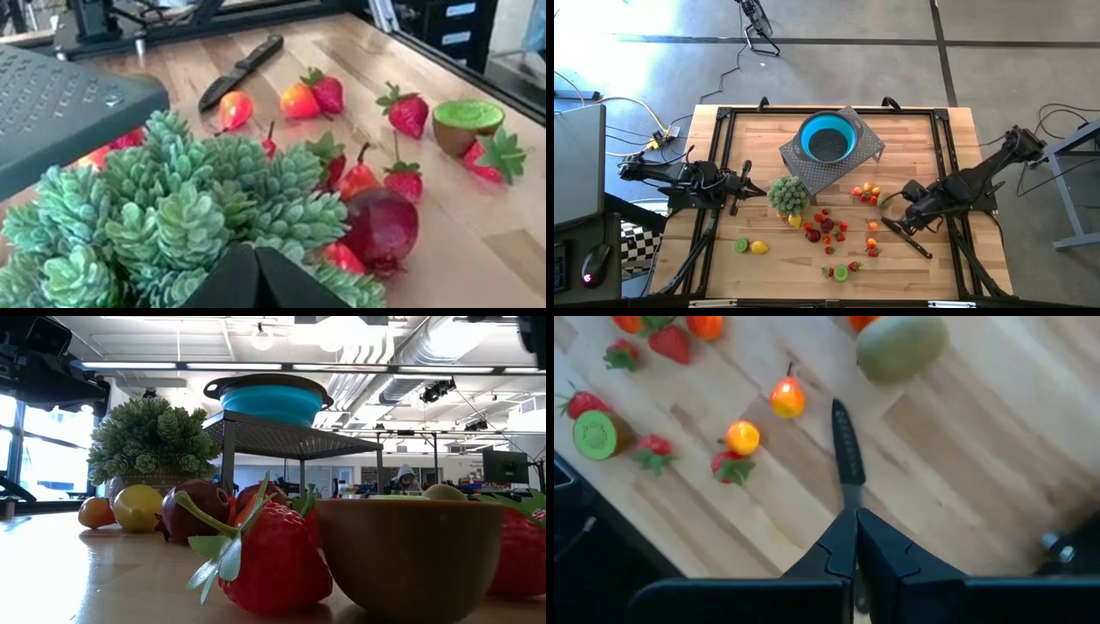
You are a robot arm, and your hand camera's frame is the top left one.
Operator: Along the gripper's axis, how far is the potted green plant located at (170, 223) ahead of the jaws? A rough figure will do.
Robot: 0.04m ahead.
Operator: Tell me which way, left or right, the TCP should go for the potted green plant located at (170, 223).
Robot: It's left for the potted green plant located at (170, 223).
